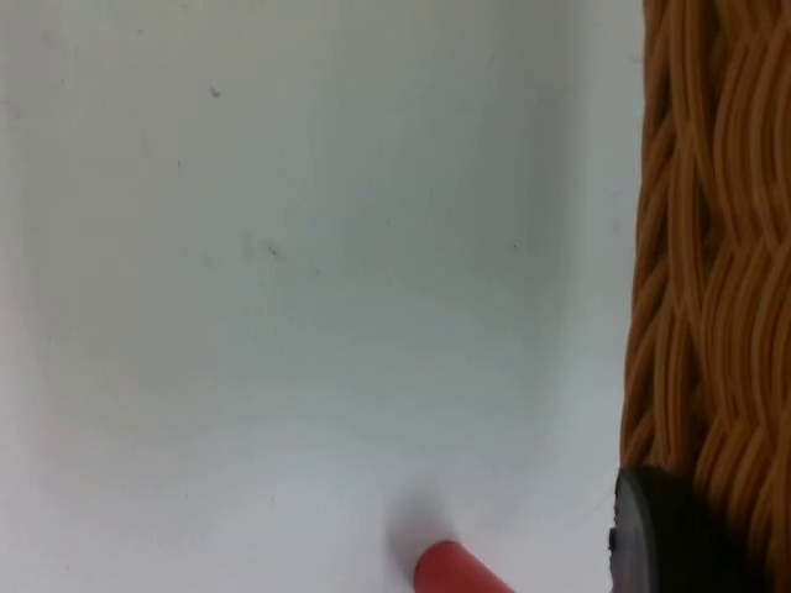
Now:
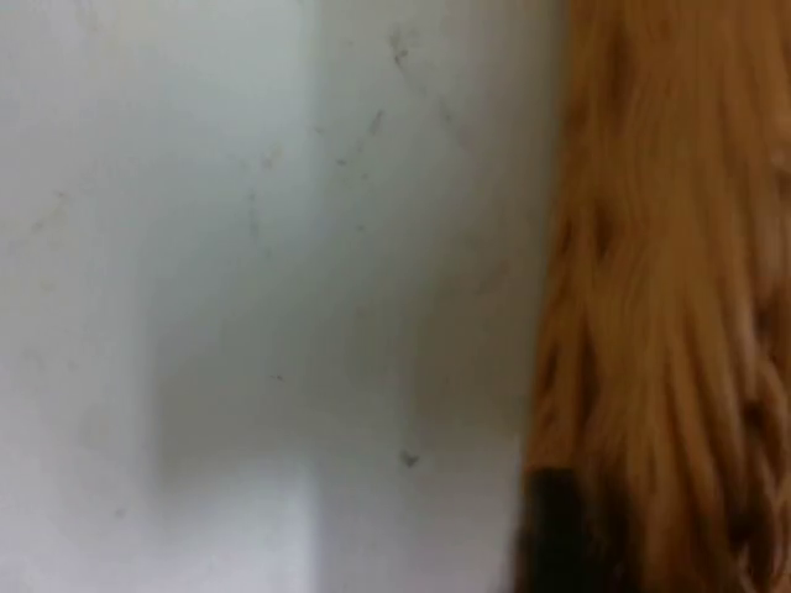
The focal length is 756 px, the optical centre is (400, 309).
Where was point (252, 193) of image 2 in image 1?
out of view
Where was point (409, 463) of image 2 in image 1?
[211, 93]
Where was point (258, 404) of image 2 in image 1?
[128, 42]
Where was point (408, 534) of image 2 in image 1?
[212, 132]
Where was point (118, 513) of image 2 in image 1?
[60, 79]
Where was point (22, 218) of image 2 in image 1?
out of view
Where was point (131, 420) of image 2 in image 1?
[66, 36]
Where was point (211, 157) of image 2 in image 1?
out of view
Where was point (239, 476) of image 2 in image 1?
[119, 76]
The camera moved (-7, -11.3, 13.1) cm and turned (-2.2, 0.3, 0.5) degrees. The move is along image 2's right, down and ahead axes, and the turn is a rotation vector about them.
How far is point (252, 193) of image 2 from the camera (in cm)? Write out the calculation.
Match in image 1: out of view, so can't triangulate
Depth ≈ 11.5 cm
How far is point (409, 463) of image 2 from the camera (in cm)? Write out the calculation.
Match in image 1: (211, 93)
Lens distortion: small
Corrected for the turn = (211, 93) rotated by (2.2, -0.3, -0.5) degrees = (202, 63)
Parallax in y = 63 - 463 = -400 px
Pixels from centre = 63 - 309 = -246 px
Depth = (focal length · move down - pixels from centre · move ahead) / parallax = (756 · (-11.3) - (-246) · 13.1) / (-400) = (-8542.8 - (-3222.6)) / (-400) = -5320.2 / (-400) = 13.3 cm
